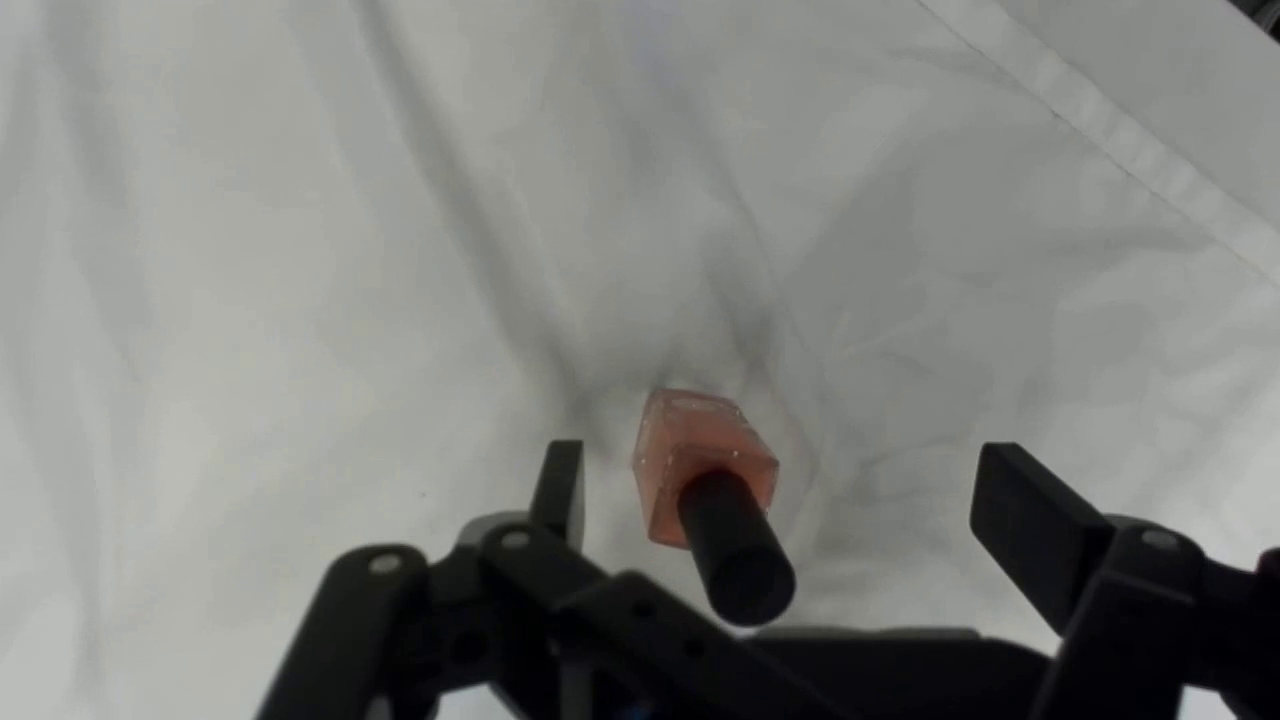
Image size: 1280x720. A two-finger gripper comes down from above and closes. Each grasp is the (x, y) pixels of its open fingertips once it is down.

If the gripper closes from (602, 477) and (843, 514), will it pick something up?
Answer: Yes

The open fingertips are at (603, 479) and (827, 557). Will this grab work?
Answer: Yes

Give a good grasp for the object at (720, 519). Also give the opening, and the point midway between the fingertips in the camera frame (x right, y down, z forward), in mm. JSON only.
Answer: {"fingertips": [[638, 537], [795, 470]], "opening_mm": 40, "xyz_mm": [17, 33, 173]}

